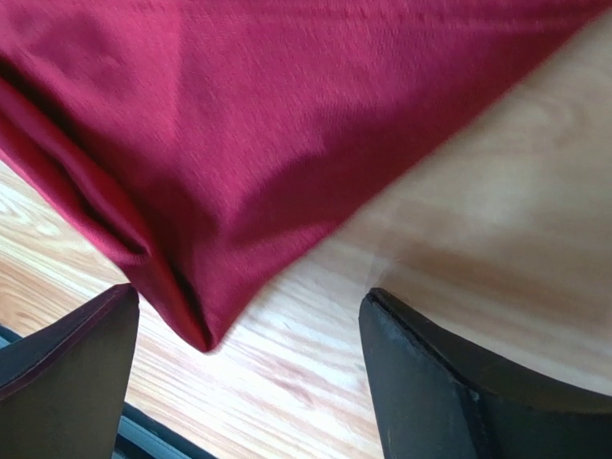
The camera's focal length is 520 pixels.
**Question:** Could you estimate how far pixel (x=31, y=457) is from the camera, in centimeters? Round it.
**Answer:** 8

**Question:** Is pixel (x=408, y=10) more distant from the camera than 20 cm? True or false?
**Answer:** False

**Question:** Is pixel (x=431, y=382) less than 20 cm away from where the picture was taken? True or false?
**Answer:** True

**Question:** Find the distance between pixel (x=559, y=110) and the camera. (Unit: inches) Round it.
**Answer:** 5

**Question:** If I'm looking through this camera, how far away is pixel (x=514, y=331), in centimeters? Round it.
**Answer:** 14

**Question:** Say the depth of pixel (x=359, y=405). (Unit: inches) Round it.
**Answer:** 7

